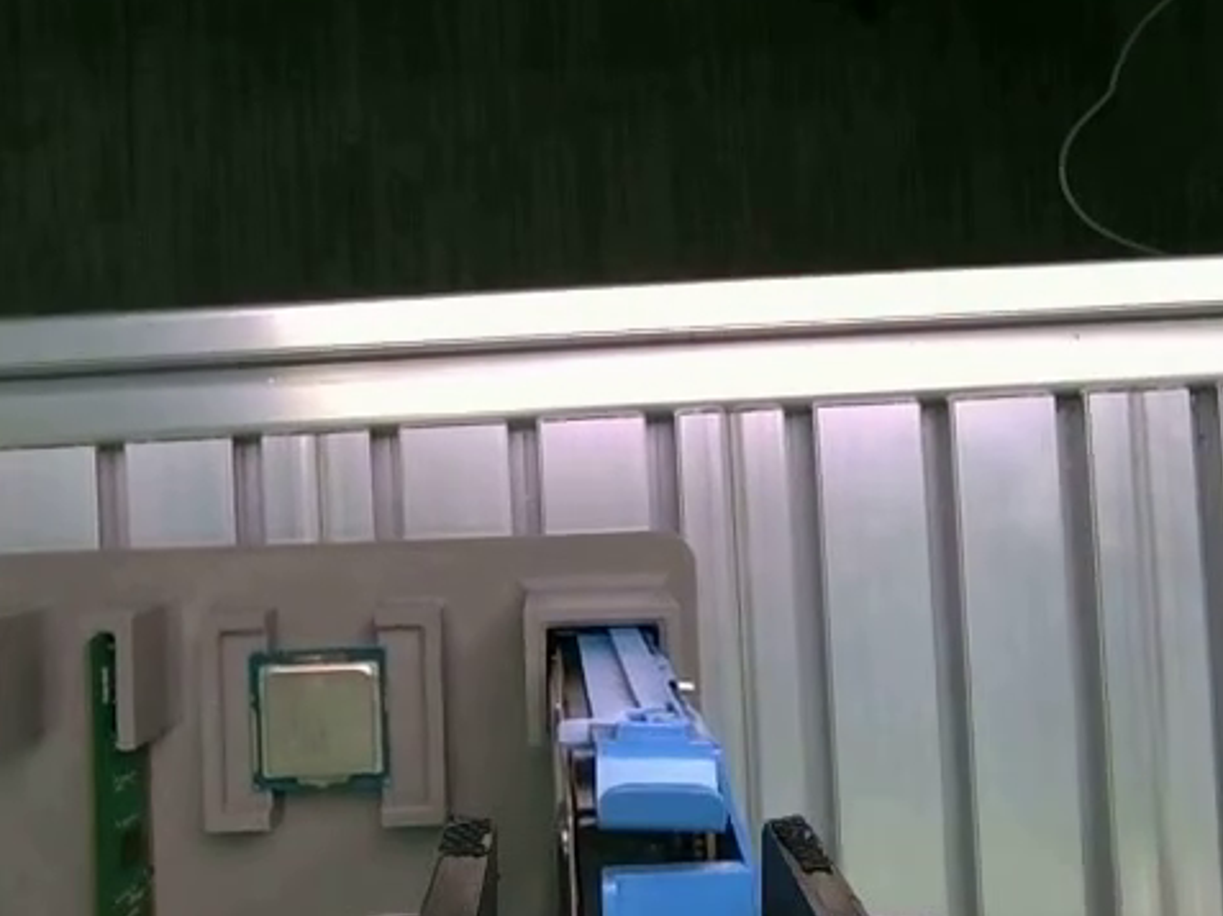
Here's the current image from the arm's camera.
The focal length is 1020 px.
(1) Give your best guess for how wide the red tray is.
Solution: no red tray in this image
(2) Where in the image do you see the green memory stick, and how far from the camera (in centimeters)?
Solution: (121,801), 26.5 cm
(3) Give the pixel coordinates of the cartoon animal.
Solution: cartoon animal not visible
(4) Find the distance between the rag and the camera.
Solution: not in view
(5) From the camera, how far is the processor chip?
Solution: 26.9 cm
